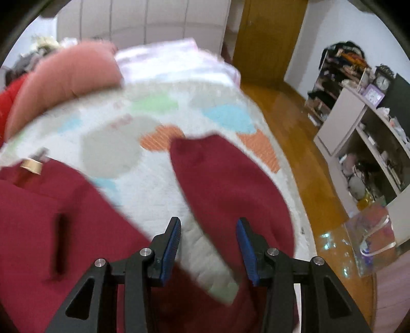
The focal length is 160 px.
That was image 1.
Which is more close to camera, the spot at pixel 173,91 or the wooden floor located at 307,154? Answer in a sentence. Weighing the spot at pixel 173,91 against the wooden floor located at 307,154 for camera distance, the nearer is the spot at pixel 173,91.
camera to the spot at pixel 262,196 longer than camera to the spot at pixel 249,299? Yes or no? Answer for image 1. Yes.
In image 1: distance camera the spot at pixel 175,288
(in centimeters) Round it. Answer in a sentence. The distance between the lens and the spot at pixel 175,288 is 10 centimetres.
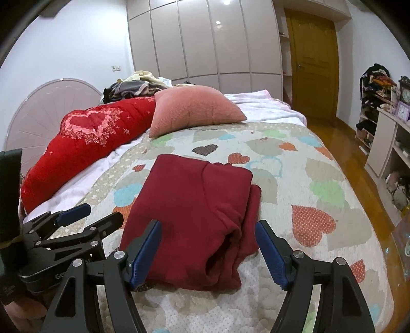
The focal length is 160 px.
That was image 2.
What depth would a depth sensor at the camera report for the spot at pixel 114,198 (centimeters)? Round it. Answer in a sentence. The camera sees the spot at pixel 114,198 at a depth of 36 centimetres.
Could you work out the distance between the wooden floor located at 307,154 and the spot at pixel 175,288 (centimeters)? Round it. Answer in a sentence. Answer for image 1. The estimated distance from the spot at pixel 175,288 to the wooden floor located at 307,154 is 139 centimetres.
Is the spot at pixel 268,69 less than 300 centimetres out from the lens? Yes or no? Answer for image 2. Yes.
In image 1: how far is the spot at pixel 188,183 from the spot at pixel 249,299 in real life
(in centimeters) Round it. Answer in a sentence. The distance separating the spot at pixel 249,299 and the spot at pixel 188,183 is roughly 12 centimetres.
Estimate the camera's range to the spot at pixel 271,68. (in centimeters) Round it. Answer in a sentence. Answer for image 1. The spot at pixel 271,68 is at a depth of 201 centimetres.
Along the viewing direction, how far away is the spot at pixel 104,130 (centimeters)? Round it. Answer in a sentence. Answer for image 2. The camera's distance to the spot at pixel 104,130 comes out to 56 centimetres.
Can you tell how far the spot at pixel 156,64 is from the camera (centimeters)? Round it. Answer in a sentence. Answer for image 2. The distance from the camera to the spot at pixel 156,64 is 177 centimetres.
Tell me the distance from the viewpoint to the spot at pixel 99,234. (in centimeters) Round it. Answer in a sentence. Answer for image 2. The camera sees the spot at pixel 99,234 at a depth of 11 centimetres.
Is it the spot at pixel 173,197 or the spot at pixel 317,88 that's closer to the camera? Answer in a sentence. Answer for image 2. Between the spot at pixel 173,197 and the spot at pixel 317,88, the one more in the foreground is the spot at pixel 173,197.
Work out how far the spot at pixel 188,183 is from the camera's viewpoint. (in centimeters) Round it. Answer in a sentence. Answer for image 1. The camera sees the spot at pixel 188,183 at a depth of 15 centimetres.
